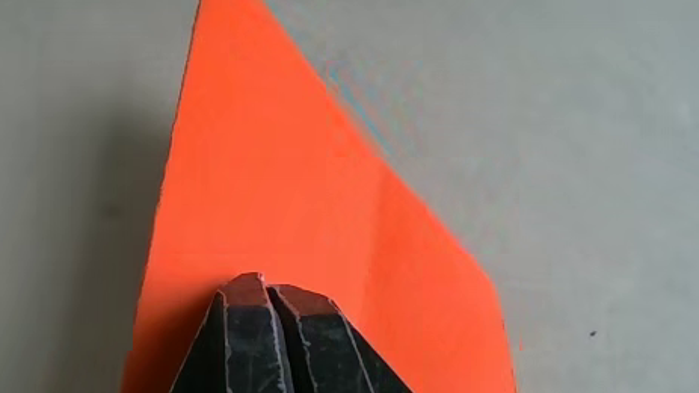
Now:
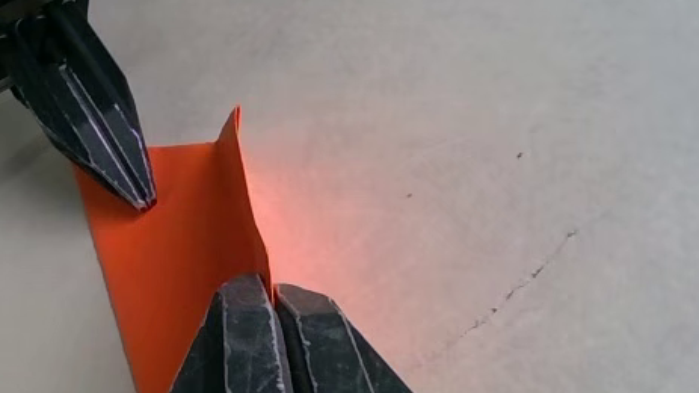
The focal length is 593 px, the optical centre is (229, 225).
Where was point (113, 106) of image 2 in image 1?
moved
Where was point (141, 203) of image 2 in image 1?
moved
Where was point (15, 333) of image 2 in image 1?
out of view
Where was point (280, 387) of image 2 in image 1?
on the gripper
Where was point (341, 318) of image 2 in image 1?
on the gripper
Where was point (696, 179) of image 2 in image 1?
out of view
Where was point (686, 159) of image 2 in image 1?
out of view
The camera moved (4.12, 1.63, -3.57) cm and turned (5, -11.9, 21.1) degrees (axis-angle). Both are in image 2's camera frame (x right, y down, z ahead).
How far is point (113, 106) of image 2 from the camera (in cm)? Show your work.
In image 1: it moved, so can't triangulate
Estimated depth ≈ 18.1 cm
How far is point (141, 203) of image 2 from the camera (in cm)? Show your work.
In image 1: it moved, so can't triangulate
Estimated depth ≈ 17.7 cm
